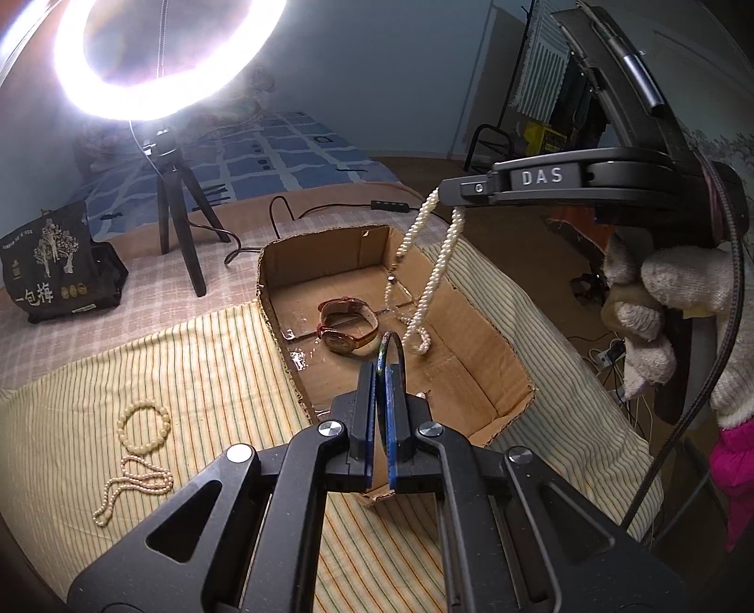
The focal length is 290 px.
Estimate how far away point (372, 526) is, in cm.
17.3
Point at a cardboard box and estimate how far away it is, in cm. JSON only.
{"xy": [475, 382], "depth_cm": 27.3}
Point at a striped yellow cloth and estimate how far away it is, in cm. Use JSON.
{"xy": [216, 369], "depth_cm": 24.5}
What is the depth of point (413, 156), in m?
1.869
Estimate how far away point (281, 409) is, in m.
0.233
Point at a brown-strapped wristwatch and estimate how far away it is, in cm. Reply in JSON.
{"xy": [341, 343], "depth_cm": 27.2}
